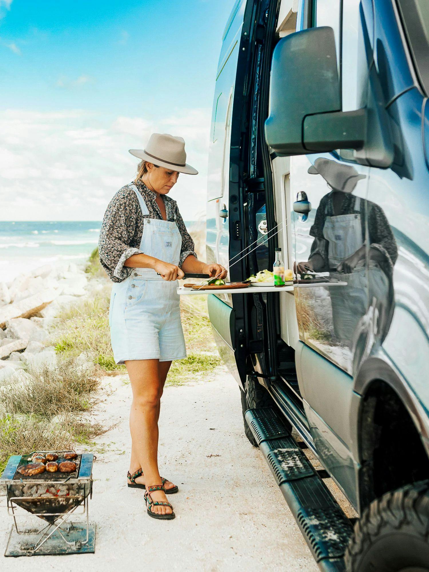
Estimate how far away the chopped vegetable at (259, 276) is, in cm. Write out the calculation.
Endpoints: (248, 278), (273, 278)
Physical span ~ 14.5 cm
Apparent span = 273 - 248 = 25 px
Focal length ~ 620 px
Distance from the camera = focal length * physical span / apparent span = 620 * 14.5 / 25 = 359.6 cm
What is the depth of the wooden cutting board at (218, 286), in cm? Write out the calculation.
Endpoints: (185, 287), (251, 283)
Physical span ~ 34.7 cm
Apparent span = sqrt((251 - 185)**2 + (287 - 283)**2) = 66 px
Distance from the camera = focal length * physical span / apparent span = 620 * 34.7 / 66 = 326.0 cm
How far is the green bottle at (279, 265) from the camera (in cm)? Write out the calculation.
Endpoints: (278, 247), (279, 286)
Physical span ~ 21.3 cm
Apparent span = sqrt((279 - 278)**2 + (286 - 247)**2) = 39 px
Distance from the camera = focal length * physical span / apparent span = 620 * 21.3 / 39 = 338.6 cm
